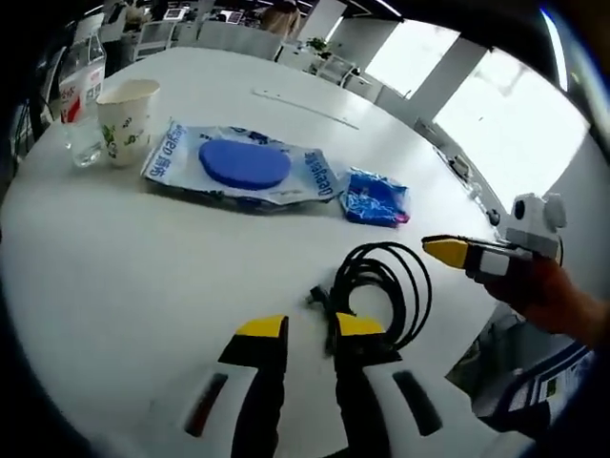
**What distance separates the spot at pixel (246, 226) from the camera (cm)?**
17.4 cm

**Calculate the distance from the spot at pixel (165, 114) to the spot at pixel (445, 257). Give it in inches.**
16.4 in

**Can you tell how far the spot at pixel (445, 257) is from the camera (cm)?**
17.5 cm

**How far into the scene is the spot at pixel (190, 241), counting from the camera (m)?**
0.141 m

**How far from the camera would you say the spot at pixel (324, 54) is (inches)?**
95.6 in

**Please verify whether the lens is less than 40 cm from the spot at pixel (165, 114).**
Yes

